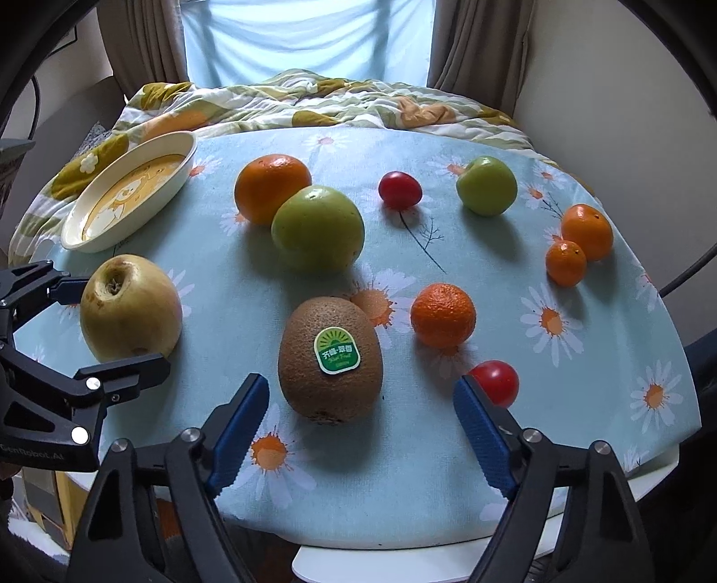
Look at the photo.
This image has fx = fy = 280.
farther item, point (444, 114) vs point (361, 420): point (444, 114)
point (158, 448) depth estimate (cm): 6.0
point (479, 508) distance to camera (cm): 10.6
